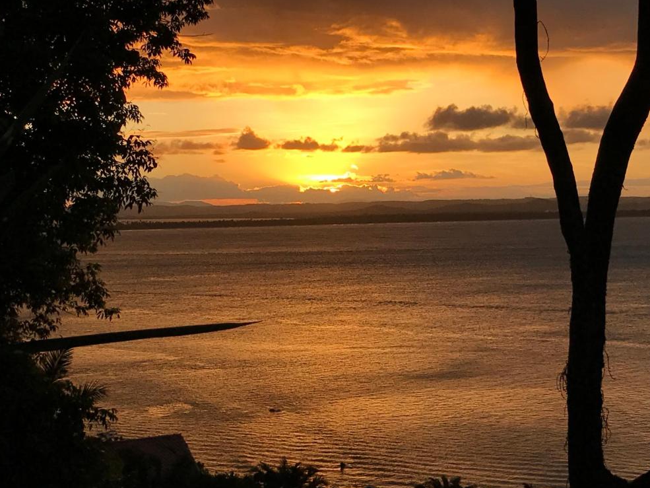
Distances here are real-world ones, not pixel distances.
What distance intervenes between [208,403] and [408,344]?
2770 centimetres

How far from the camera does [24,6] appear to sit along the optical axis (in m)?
13.0

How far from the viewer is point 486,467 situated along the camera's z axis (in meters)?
43.6

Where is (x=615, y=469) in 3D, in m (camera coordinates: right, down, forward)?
(15.62, 12.11, 42.73)

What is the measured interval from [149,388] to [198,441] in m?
13.6

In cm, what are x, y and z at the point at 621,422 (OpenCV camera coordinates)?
(1903, 1149, 5099)

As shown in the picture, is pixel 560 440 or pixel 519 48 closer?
pixel 519 48

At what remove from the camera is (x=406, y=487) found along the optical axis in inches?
1606

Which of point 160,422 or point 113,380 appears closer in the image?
point 160,422

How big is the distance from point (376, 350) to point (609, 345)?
22350 millimetres

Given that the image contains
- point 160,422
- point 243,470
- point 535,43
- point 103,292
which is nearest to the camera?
point 535,43

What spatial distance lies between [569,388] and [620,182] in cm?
217

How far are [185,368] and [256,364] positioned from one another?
248 inches

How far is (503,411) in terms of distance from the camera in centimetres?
5396

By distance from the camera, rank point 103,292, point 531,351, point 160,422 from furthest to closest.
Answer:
point 531,351 > point 160,422 > point 103,292

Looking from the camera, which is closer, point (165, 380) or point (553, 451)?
point (553, 451)

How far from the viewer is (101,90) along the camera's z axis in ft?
44.8

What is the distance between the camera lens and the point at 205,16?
1484 cm

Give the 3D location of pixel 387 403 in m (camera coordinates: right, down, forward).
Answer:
(4.50, 11.41, 56.90)

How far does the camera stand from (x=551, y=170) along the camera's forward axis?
8.48 m

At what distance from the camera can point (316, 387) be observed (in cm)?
6163

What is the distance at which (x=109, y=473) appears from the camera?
29.7 ft

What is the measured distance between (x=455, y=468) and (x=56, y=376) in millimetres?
37235
